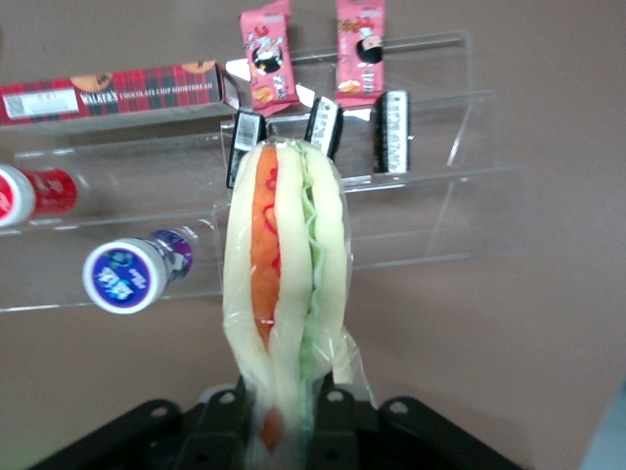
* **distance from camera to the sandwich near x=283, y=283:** 133 mm
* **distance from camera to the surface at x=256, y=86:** 411 mm
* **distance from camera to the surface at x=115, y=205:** 488 mm
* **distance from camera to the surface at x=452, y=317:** 508 mm
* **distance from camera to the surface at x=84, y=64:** 475 mm
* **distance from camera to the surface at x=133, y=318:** 520 mm
